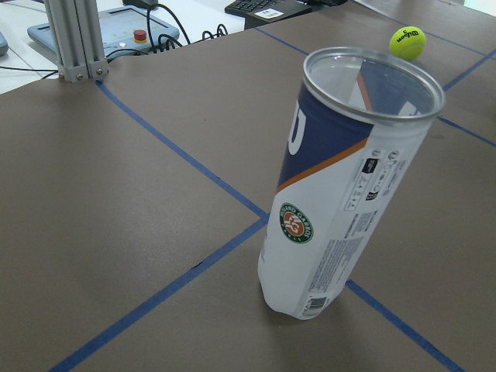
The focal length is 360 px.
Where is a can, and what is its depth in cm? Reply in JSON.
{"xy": [340, 194], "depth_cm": 20.0}
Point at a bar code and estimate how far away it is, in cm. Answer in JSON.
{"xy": [311, 306], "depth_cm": 28.8}
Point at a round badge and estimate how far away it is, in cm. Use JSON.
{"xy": [296, 224], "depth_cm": 23.1}
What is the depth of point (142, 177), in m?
0.419
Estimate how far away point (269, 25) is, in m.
0.818
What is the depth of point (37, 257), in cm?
32.7
